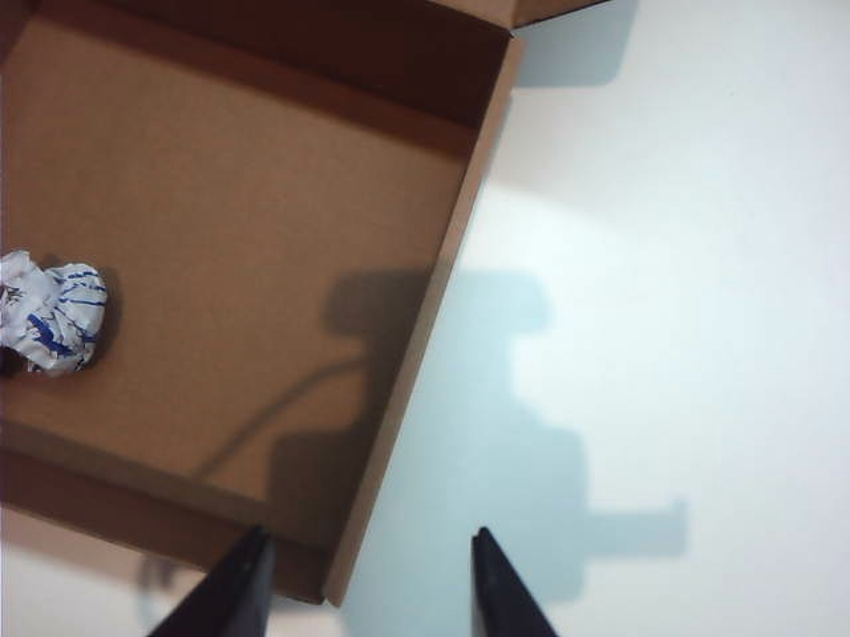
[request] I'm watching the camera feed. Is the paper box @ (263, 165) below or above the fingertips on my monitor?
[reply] Above.
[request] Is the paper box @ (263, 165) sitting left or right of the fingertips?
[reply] Left.
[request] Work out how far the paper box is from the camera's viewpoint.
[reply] 24.7 centimeters.
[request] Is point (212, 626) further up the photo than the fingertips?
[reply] No.
